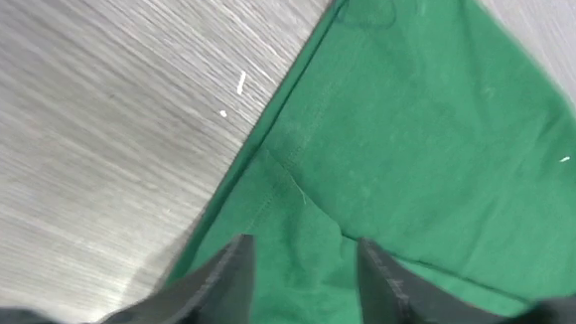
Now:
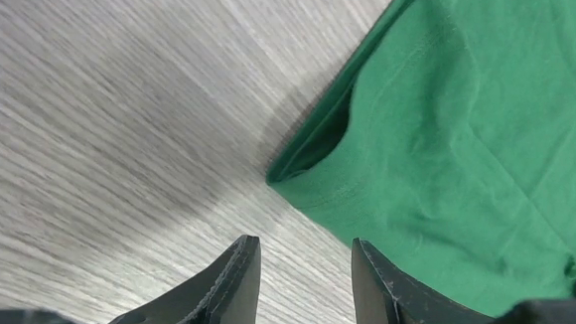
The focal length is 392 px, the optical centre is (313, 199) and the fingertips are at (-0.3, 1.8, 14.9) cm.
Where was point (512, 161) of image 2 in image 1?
[427, 251]
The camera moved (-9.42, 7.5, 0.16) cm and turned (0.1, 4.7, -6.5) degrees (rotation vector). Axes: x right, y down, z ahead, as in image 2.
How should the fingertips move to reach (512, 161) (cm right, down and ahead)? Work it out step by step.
Same point in image 1: (427, 251)
Lens distortion: small
Corrected for the turn = (427, 251) rotated by (-0.1, -4.7, 6.5) degrees = (386, 261)
Disparity in x = 386 - 512 = -126 px
Pixels from centre = 386 - 313 = 73 px
Depth = (focal length * move right - pixels from centre * move ahead) / disparity = (392 * (-9.42) - 73 * 0.16) / (-126) = (-3692.64 - 11.68) / (-126) = -3704.32 / (-126) = 29.4 cm
Right of the camera ≈ 15.1 cm
Down from the camera ≈ -2.9 cm
Offset = (right, down, depth) - fingertips = (15.1, -2.9, 29.4) - (-0.3, 1.8, 14.9) = (15.4, -4.7, 14.5) cm
Is that point where the fingertips would close? no
